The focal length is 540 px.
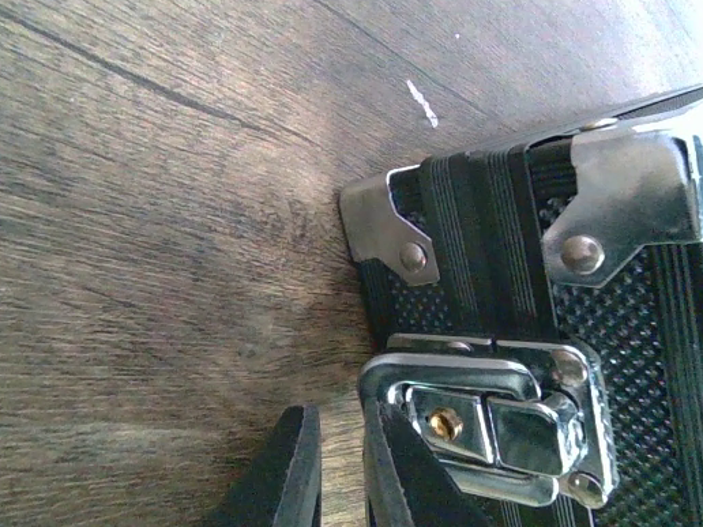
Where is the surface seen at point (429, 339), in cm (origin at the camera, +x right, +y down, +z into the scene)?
(1.4, 1.4, 9.8)

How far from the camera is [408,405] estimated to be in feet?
0.32

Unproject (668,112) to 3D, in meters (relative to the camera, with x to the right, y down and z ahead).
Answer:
(0.043, -0.020, 0.071)

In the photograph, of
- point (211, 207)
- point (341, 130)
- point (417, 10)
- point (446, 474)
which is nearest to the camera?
point (446, 474)

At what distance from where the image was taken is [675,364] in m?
0.07

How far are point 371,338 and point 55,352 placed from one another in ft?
0.21

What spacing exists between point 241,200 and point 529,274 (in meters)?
0.05

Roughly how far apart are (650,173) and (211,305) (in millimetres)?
67

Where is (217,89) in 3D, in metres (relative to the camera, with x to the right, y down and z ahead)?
(-0.023, -0.030, 0.090)

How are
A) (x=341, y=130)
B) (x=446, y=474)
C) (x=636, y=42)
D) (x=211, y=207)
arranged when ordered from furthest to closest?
1. (x=636, y=42)
2. (x=341, y=130)
3. (x=211, y=207)
4. (x=446, y=474)

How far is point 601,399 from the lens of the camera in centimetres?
8.1

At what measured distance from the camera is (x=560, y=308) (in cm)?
8.3

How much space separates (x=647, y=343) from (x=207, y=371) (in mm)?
67

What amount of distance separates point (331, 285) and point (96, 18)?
0.06 meters

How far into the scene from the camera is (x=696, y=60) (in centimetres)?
37.6

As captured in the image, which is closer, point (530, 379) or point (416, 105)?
point (530, 379)

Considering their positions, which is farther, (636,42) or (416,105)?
(636,42)

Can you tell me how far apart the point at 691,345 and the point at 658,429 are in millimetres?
15

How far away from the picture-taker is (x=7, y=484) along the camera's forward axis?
66 mm

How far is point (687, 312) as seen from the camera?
7.2 centimetres

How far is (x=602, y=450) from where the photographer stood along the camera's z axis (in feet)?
0.27

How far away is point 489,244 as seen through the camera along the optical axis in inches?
3.43
